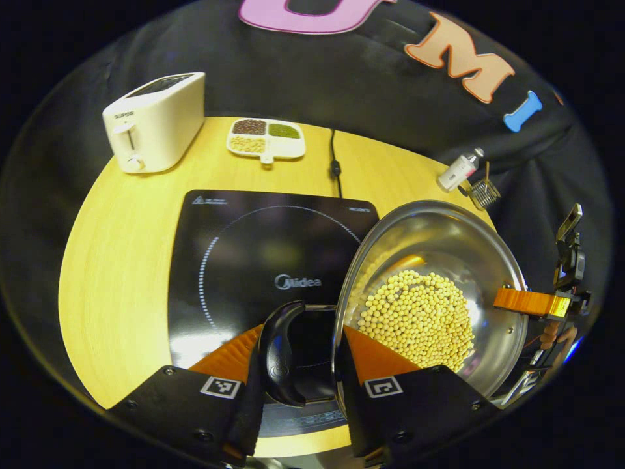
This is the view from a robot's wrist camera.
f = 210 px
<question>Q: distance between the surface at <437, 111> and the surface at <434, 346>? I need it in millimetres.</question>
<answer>Approximately 605 mm.</answer>
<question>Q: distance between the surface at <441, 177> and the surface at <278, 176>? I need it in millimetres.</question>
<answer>Approximately 478 mm.</answer>
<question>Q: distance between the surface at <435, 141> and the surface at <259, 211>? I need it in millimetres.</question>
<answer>Approximately 609 mm.</answer>
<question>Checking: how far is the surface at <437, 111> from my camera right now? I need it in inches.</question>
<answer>Around 15.4 in.</answer>
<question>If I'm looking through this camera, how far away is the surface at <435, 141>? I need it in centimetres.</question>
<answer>It's 51.2 cm away.</answer>
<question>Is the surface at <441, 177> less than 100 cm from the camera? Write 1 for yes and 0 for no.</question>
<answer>1</answer>
